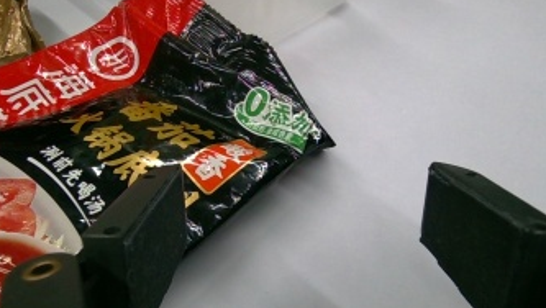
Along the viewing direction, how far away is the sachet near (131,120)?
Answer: The depth is 15.4 centimeters.
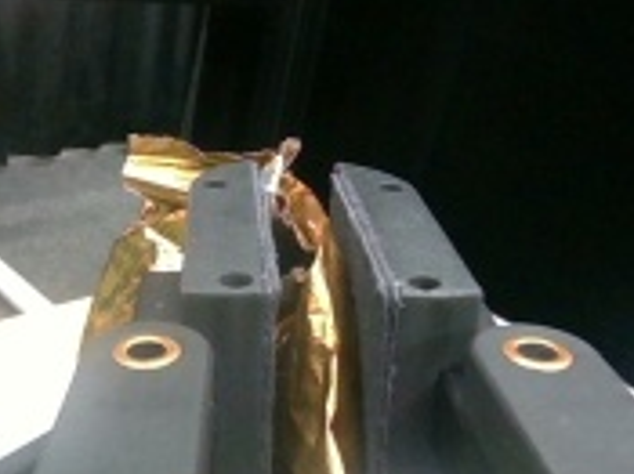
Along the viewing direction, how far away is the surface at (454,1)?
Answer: The depth is 122.9 centimeters.
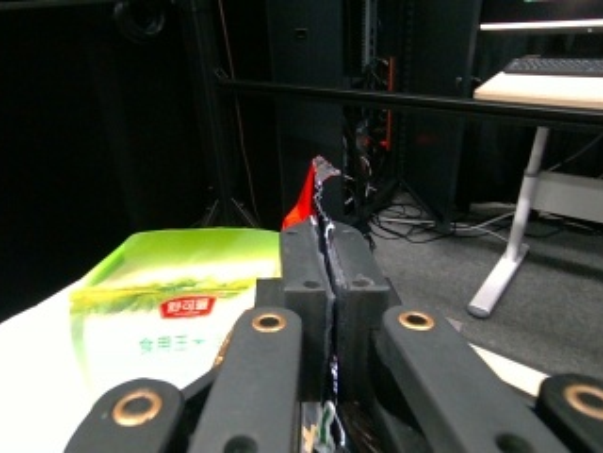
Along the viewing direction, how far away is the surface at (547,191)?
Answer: The depth is 148.5 centimeters.
